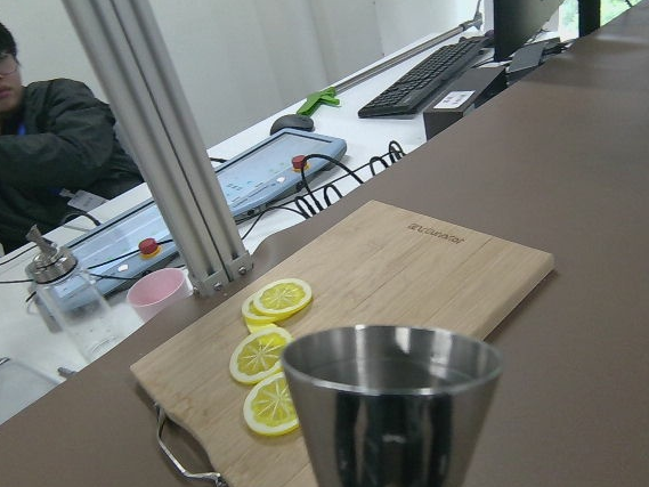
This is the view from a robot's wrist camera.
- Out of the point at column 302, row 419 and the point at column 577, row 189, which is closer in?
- The point at column 302, row 419.
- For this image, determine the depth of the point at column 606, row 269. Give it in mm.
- Approximately 468 millimeters.
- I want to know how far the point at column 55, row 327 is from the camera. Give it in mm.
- Approximately 828 millimeters.
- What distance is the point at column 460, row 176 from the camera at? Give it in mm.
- Approximately 679 millimeters.
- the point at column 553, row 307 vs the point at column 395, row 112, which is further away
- The point at column 395, row 112.
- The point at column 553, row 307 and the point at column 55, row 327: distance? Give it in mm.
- Approximately 725 millimeters.
